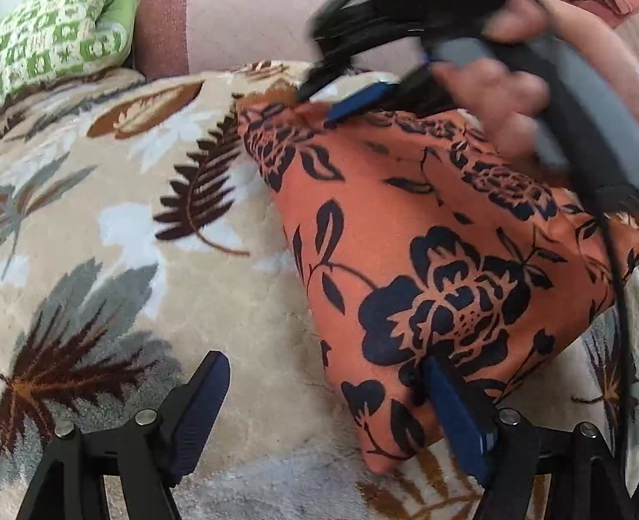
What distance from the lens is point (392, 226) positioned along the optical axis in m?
0.127

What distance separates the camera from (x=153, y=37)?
34.8 cm

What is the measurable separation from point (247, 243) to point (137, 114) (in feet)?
0.815

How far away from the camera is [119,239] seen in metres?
0.173

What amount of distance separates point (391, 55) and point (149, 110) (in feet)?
1.462

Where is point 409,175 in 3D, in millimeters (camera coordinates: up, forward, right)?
(47, 158, 49)

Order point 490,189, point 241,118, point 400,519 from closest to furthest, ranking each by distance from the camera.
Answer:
point 400,519
point 490,189
point 241,118

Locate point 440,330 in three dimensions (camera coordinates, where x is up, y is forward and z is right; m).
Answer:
(-0.026, 0.107, 0.046)

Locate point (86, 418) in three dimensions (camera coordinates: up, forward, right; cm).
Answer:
(-7.5, 10.1, -11.4)

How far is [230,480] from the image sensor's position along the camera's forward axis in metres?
0.099

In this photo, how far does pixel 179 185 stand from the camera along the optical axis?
0.696 feet

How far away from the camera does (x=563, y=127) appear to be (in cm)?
7.1

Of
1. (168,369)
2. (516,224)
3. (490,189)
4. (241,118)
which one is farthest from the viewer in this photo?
(241,118)

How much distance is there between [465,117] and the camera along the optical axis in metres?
0.271

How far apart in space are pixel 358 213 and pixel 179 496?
0.484 ft

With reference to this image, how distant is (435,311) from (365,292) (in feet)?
0.093

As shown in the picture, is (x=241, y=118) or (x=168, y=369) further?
(x=241, y=118)

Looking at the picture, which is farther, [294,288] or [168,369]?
[294,288]

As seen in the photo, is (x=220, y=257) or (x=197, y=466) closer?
(x=197, y=466)

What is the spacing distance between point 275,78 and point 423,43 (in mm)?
307

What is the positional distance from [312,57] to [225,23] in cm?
16.5

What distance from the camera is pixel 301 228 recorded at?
149 mm

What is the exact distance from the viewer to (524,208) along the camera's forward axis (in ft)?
0.531
